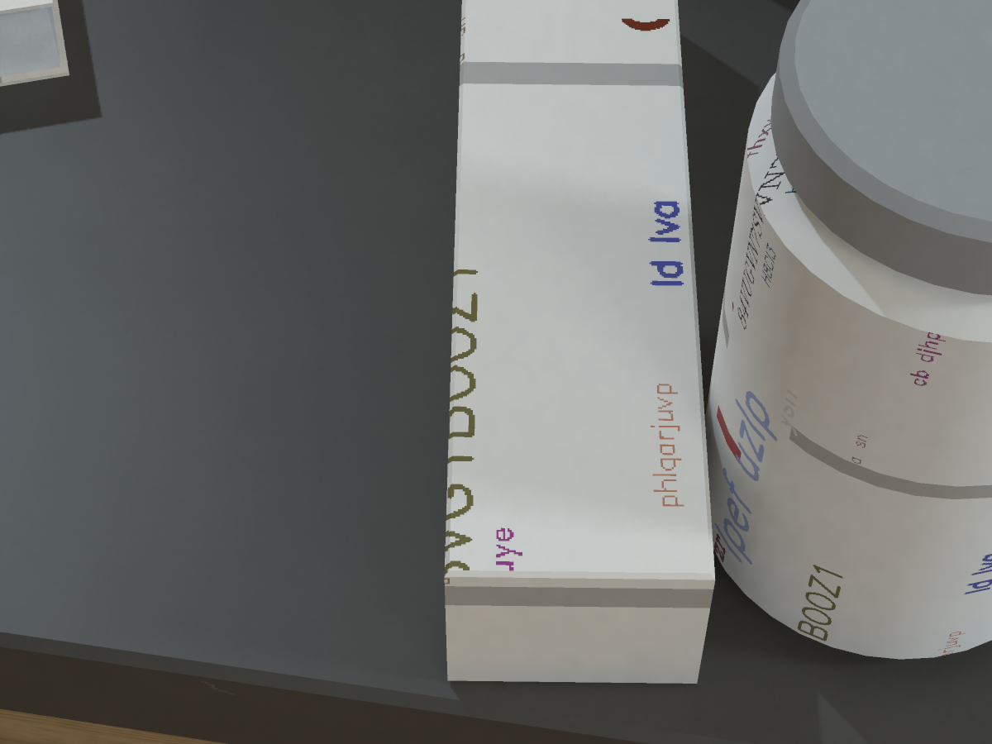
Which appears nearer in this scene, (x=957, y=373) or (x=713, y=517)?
(x=957, y=373)

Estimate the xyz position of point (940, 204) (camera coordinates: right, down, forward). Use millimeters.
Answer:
(61, -23, 273)

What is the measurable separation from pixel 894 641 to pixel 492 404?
0.082 m

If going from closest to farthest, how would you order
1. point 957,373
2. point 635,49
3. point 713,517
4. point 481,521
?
point 957,373 < point 481,521 < point 713,517 < point 635,49

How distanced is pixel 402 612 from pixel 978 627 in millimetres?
104

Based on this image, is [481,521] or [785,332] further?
[481,521]

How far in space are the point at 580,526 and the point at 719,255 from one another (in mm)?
105

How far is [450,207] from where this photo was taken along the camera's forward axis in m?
0.430

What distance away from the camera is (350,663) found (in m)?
0.363

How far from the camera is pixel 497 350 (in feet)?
1.177

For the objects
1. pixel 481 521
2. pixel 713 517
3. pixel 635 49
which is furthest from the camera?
pixel 635 49

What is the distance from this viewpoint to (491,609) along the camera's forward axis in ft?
1.113

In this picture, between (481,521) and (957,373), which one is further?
(481,521)

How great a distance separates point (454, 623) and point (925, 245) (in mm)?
113

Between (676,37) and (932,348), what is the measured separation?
13.9 cm

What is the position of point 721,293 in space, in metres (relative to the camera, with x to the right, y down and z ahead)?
(0.047, -0.016, 0.416)

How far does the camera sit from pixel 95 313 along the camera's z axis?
41.2 centimetres

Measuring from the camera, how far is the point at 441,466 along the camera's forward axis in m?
0.389

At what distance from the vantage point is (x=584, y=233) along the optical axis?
0.376 metres

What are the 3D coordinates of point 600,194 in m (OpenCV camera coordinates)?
(0.020, -0.034, 0.382)

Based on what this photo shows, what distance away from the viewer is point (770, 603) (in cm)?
35.9

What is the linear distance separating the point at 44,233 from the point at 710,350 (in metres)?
0.143

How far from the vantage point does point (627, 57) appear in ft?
1.326
